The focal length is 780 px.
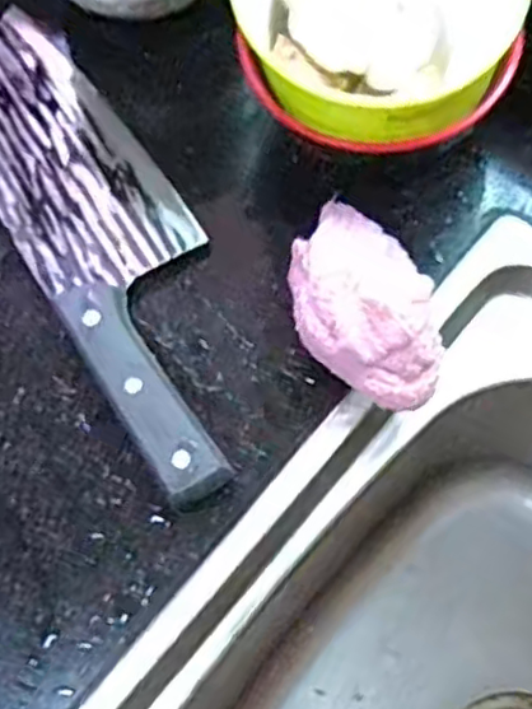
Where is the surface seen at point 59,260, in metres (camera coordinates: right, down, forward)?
(-0.098, -0.043, 0.405)

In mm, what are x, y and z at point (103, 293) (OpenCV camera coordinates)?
(-76, -27, 392)

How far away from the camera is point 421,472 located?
0.526 meters

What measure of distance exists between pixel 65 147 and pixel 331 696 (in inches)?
14.73

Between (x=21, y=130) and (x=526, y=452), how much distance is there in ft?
1.185

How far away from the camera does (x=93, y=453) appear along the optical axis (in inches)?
14.98

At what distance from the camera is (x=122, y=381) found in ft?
1.193

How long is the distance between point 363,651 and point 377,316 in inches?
11.35

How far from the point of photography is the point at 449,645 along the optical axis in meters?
0.512

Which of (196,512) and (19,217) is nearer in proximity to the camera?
(196,512)

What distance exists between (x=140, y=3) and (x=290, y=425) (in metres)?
0.221

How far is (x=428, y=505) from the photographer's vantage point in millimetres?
527

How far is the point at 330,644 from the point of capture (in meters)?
0.514

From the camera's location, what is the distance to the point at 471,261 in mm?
382

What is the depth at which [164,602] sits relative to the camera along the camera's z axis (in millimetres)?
347

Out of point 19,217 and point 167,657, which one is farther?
point 19,217

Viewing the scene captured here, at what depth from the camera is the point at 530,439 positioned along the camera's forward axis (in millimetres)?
517

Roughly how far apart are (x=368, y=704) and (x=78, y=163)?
1.248ft

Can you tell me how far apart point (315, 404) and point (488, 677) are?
274 millimetres

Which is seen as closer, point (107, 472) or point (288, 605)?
point (107, 472)

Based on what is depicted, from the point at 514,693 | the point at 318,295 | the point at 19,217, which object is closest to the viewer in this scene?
the point at 318,295

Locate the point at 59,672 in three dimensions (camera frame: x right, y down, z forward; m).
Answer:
(-0.093, 0.144, 0.349)

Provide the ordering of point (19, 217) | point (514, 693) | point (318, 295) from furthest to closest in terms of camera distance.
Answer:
point (514, 693), point (19, 217), point (318, 295)
